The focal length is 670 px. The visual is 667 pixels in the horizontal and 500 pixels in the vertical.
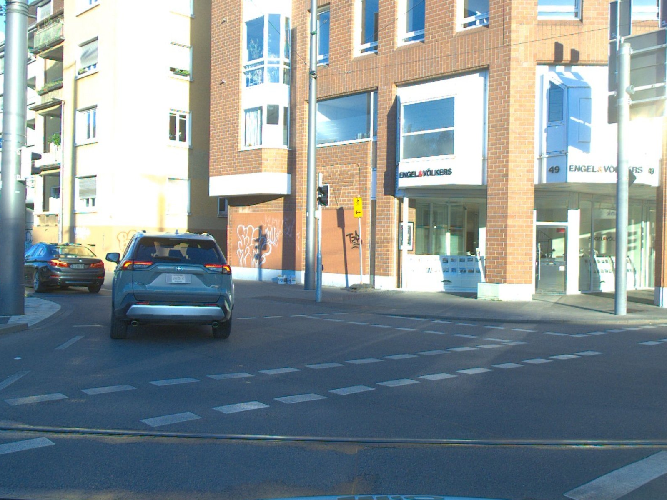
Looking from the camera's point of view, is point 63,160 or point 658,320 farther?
point 63,160

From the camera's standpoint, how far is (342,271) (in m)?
23.8

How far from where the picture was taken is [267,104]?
1008 inches

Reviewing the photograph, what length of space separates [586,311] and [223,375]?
11.3 meters

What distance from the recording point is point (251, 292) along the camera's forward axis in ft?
72.3

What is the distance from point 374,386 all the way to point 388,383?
175mm

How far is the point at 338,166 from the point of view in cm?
2393

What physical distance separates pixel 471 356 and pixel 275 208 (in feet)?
58.5

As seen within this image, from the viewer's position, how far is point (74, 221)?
119 ft

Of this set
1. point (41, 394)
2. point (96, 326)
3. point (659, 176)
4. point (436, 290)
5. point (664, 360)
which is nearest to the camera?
point (41, 394)

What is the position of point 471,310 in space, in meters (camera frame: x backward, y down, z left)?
(-16.14, 1.38, -3.32)

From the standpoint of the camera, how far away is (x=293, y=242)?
25.7 m

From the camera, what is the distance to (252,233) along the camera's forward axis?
2754 centimetres

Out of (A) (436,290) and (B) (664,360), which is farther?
(A) (436,290)

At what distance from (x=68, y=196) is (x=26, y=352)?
98.0ft

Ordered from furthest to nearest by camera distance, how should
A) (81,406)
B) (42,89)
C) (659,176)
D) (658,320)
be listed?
1. (42,89)
2. (659,176)
3. (658,320)
4. (81,406)

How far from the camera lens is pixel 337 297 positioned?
20065mm

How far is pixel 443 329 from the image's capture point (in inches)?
503

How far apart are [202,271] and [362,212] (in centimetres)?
1263

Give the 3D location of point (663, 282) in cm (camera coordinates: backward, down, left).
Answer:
(-1885, 87, -940)

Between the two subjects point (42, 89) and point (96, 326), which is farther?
point (42, 89)

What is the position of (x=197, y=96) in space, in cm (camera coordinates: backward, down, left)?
(-3592, -775, 720)

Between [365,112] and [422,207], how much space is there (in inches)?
177
